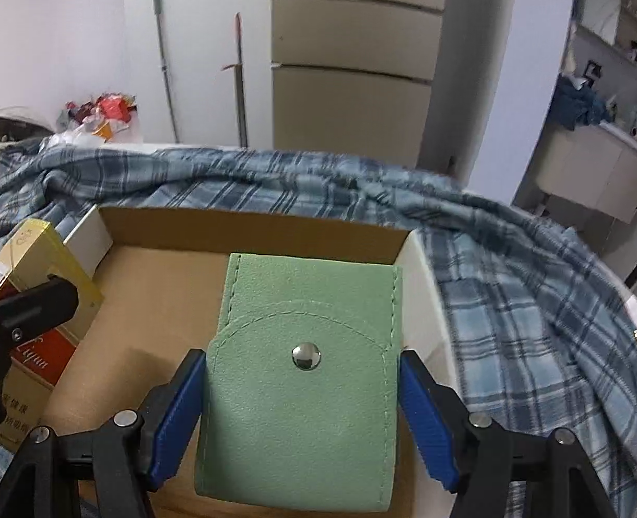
Can you tell how far pixel column 299, row 289 is from the camera?
1. 6.4 centimeters 2. 12.0 centimeters
=> 2.
How far is it from pixel column 257, row 376 over to pixel column 299, row 289?
1. 7.3 centimeters 2. 3.6 centimeters
=> 2.
Is pixel column 448, row 315 or is pixel column 380, row 340 the farther one from the camera?
1. pixel column 380, row 340 2. pixel column 448, row 315
=> 2.
What's the camera depth reading for pixel column 197, row 160?
1. 15.2 centimeters 2. 43.7 centimeters 3. 30.7 centimeters 4. 21.6 centimeters
=> 3.
Find the real distance, not the image one, between pixel column 462, row 200 and pixel column 197, row 160.
1. 26.5 centimeters 2. 17.2 centimeters
=> 1.
checking depth order, pixel column 257, row 376 or pixel column 462, row 200 nearer the camera?
1. pixel column 257, row 376 2. pixel column 462, row 200
=> 1.
